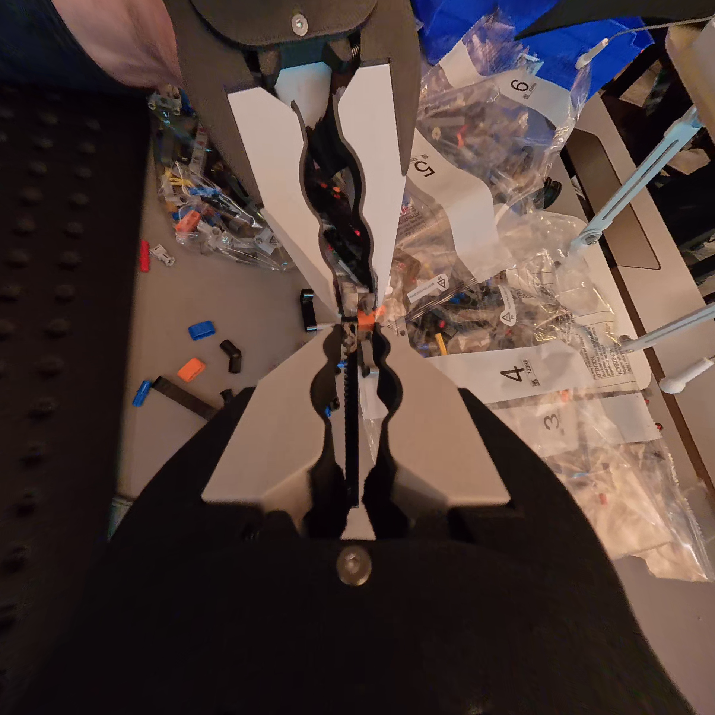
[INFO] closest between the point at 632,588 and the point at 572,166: The point at 632,588.
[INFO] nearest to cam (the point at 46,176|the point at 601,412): The point at 46,176.
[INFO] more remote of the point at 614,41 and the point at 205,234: The point at 614,41.
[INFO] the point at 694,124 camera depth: 230mm.
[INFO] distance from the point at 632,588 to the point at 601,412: 151mm.
